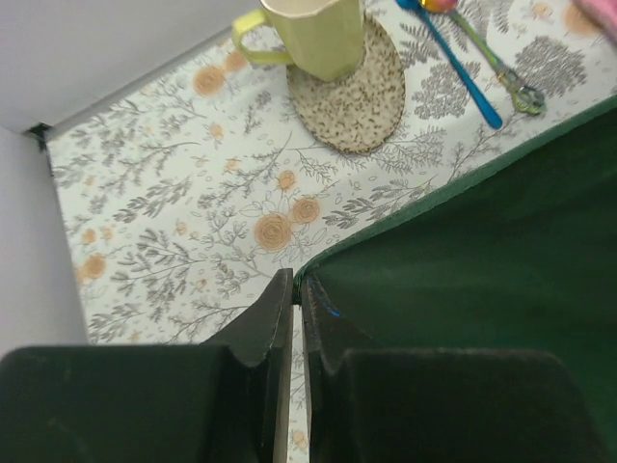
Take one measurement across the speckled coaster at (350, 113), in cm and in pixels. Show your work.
True size: about 11.3 cm
Edge pixels: (305, 124), (400, 62)
Size in pixels = sqrt((400 - 305)^2 + (124 - 62)^2) = 113 px
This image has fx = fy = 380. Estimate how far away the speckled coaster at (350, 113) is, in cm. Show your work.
Distance from the camera = focal length * true size / size in pixels = 380 * 11.3 / 113 = 38.0 cm
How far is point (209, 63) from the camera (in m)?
0.448
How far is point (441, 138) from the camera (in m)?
0.362
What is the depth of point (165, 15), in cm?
42.1
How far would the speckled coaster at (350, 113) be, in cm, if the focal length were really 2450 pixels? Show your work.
Distance from the camera = focal length * true size / size in pixels = 2450 * 11.3 / 113 = 245.0 cm
